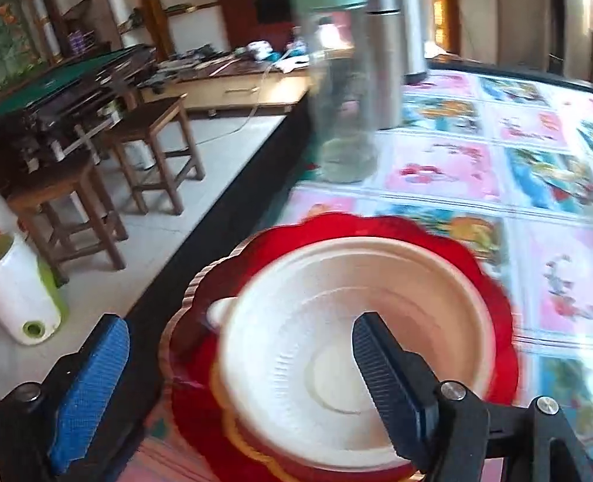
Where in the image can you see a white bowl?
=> x=316, y=365
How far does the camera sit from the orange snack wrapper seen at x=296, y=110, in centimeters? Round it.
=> I'd need a view that shows the orange snack wrapper, and this one doesn't.
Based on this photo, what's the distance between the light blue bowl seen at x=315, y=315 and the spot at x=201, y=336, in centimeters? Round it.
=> This image doesn't seem to have a light blue bowl in it.
